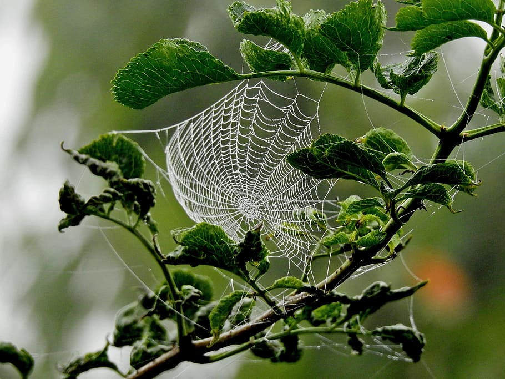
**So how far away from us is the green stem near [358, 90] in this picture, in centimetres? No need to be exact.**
Approximately 35 cm.

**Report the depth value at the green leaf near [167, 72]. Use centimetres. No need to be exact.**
Close to 34 cm.

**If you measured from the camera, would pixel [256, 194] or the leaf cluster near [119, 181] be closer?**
The leaf cluster near [119, 181] sits closer.

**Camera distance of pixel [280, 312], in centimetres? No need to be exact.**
That's 37 cm.

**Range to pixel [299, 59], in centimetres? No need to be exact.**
35 cm, roughly.

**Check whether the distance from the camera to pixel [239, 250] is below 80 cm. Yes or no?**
Yes.

